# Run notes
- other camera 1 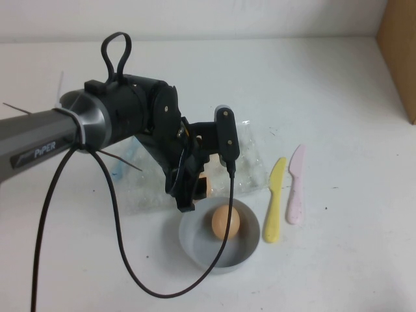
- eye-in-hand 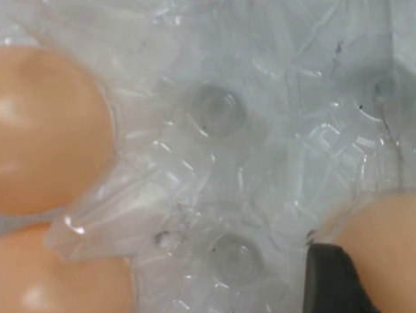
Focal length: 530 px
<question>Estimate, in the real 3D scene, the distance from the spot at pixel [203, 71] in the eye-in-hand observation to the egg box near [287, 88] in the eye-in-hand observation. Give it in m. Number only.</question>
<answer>0.026</answer>
